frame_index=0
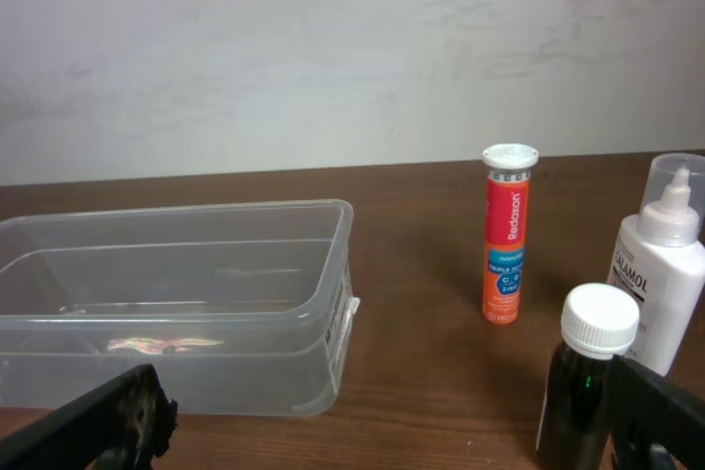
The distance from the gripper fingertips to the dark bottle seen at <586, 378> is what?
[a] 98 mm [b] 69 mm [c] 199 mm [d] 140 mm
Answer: [d]
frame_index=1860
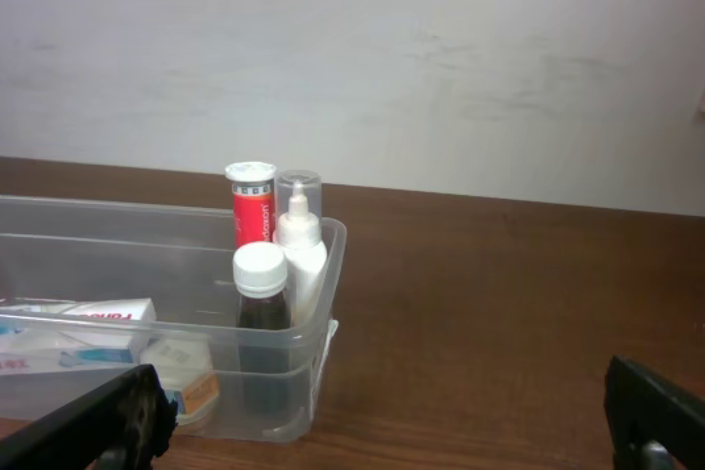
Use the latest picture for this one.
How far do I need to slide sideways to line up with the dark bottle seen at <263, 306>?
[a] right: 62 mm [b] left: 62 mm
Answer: [b]
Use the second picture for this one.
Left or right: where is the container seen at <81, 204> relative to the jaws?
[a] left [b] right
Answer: [a]
